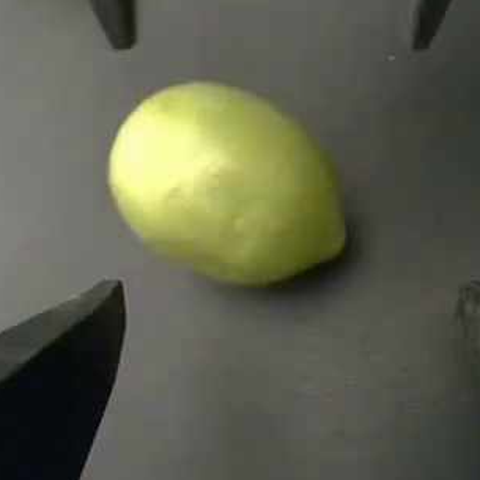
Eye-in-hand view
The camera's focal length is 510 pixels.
In real life, the green lime is about 0.064 m long.
To fit around the green lime, the fingers should spread 0.045 m.
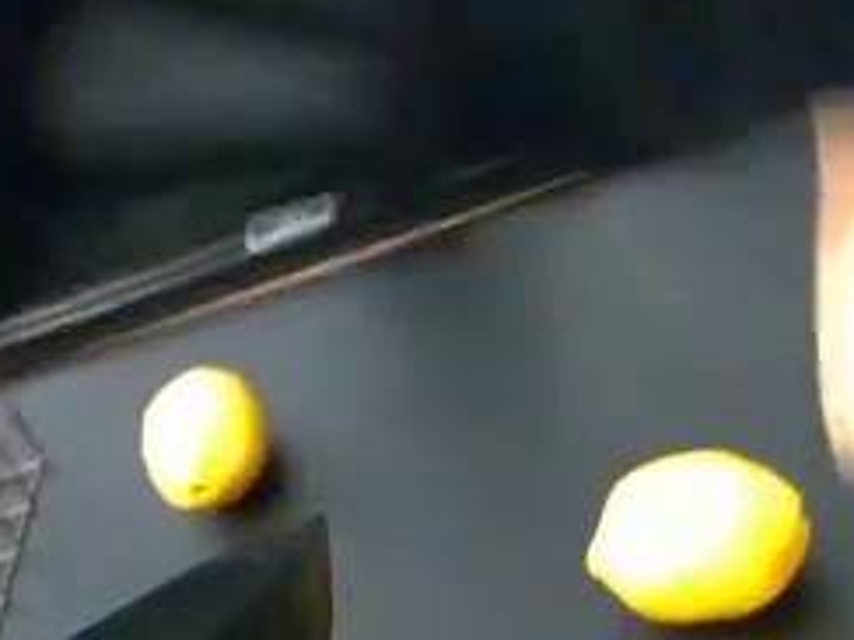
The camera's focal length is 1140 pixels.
To fit around the yellow lemon, the fingers should spread 0.069 m.
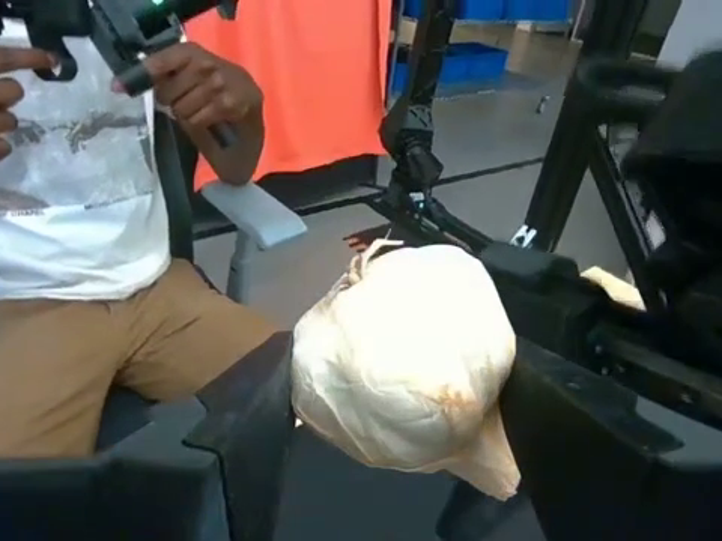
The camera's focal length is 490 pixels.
To fit around the white garlic, the fingers should spread 0.041 m.
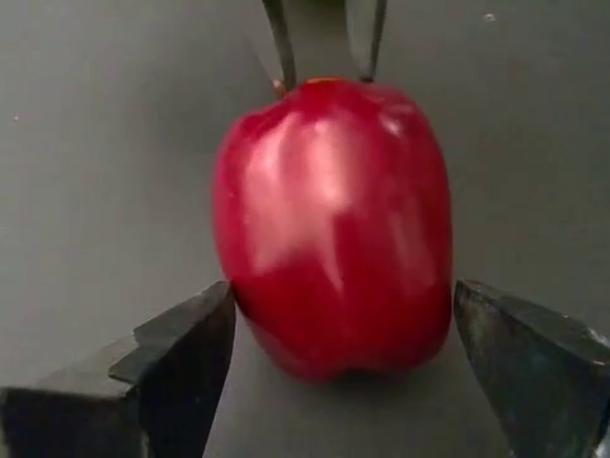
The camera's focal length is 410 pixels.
To fit around the apple, the fingers should spread 0.065 m.
